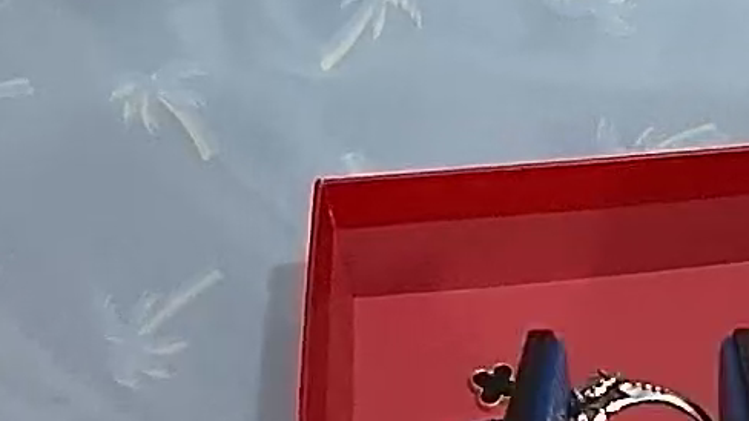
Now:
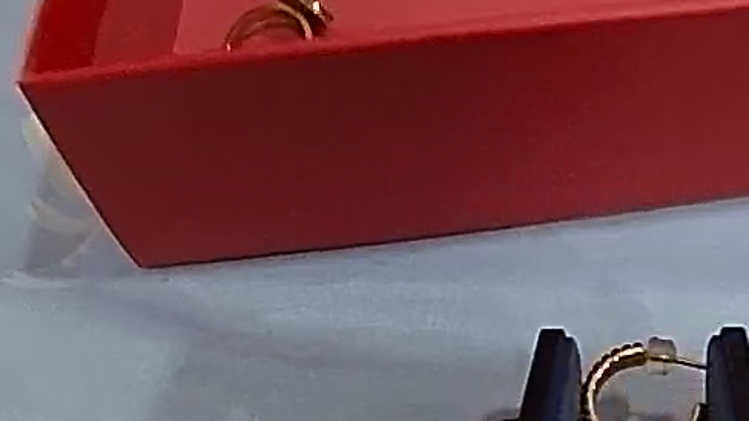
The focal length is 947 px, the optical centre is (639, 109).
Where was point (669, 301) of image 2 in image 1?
out of view
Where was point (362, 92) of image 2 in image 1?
out of view
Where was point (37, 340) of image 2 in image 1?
out of view
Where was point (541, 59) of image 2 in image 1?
out of view
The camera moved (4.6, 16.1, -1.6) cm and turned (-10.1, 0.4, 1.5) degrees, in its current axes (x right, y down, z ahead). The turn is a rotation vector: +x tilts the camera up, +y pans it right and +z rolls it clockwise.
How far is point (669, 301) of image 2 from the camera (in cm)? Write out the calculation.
Same point in image 1: out of view, so can't triangulate
Estimated depth ≈ 15.2 cm
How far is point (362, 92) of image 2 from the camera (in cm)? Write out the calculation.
Same point in image 1: out of view, so can't triangulate
Estimated depth ≈ 12.5 cm
